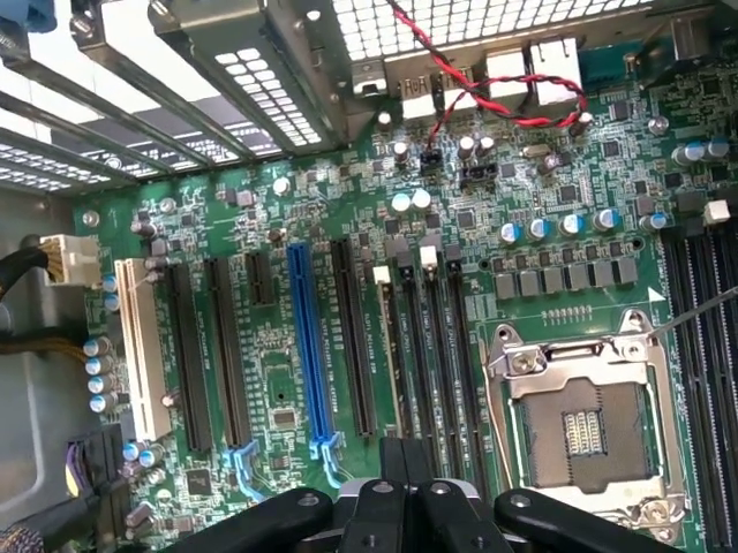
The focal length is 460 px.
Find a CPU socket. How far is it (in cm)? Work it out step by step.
Position in the image: (582, 414)
Edge pixels: (497, 447), (674, 421)
Span in the image = √((674 - 497)² + (447 - 421)²) = 179 px
True span ≈ 7.6 cm
Distance from the camera = focal length × true span / span in the image = 460 × 7.6 / 179 = 19.5 cm
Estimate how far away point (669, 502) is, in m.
0.194
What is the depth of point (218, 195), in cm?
22.1
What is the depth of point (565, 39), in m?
0.173
